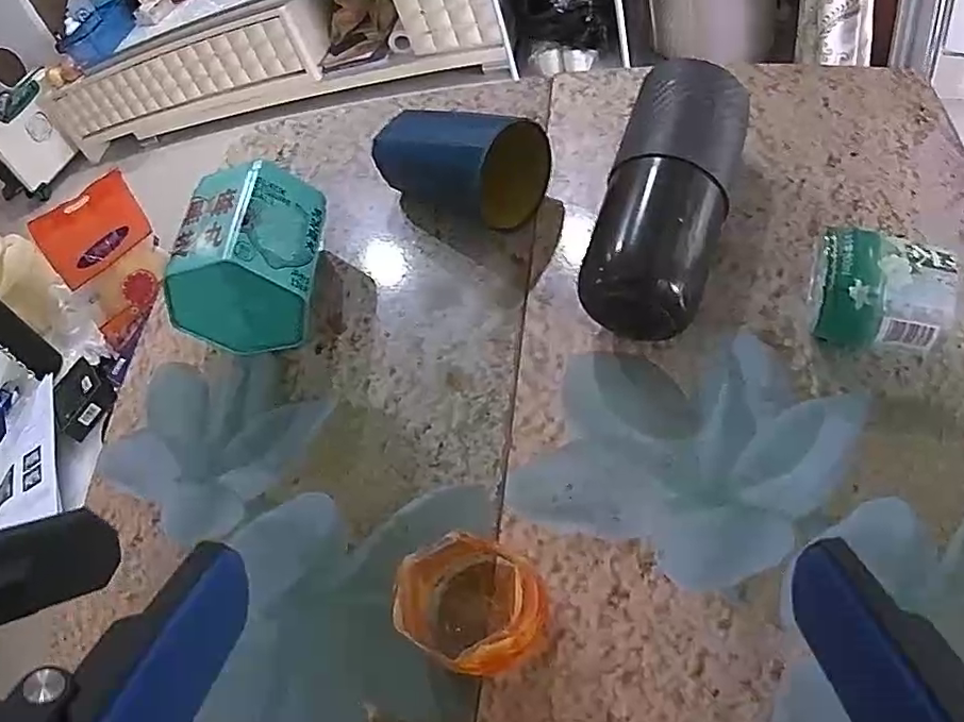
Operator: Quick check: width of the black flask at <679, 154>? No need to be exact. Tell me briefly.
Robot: Roughly 7 cm.
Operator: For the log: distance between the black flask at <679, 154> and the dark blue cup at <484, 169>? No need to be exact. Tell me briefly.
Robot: They're about 12 cm apart.
